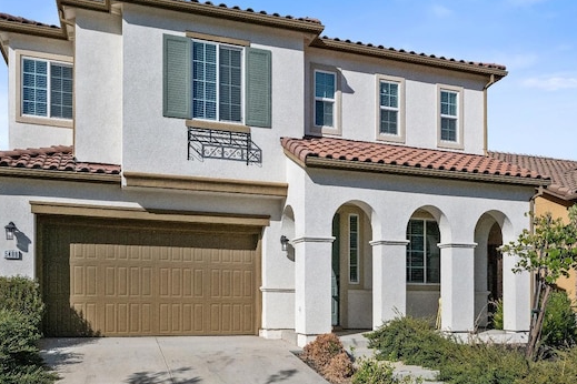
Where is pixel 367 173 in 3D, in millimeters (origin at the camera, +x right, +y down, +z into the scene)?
(1606, -374, 11719)

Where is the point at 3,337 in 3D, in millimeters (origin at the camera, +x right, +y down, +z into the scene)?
(-4097, 2105, 8116)

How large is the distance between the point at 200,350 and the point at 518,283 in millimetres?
7164

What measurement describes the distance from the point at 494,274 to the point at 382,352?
23.3ft

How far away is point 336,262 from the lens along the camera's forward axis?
1395cm

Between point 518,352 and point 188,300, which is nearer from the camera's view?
point 518,352

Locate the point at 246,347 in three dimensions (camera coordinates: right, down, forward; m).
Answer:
(-0.80, 2.96, 10.82)

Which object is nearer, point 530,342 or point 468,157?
point 530,342

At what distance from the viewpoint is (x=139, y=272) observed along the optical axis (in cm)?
1195

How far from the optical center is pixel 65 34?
41.0ft

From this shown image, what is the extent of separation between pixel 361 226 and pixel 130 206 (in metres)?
5.68

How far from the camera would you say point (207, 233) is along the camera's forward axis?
1250cm

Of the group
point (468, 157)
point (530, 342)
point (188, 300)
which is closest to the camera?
point (530, 342)

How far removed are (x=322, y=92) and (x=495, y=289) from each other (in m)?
7.64

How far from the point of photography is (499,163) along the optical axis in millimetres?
14086

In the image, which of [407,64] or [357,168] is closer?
[357,168]

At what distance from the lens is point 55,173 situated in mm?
10909

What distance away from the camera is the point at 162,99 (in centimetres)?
1141

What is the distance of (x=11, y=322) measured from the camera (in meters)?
8.50

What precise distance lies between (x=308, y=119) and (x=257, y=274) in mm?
3798

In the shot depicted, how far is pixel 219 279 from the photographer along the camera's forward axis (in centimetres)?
1251

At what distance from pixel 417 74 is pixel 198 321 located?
8.26m

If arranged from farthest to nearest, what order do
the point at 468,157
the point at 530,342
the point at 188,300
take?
the point at 468,157 → the point at 188,300 → the point at 530,342
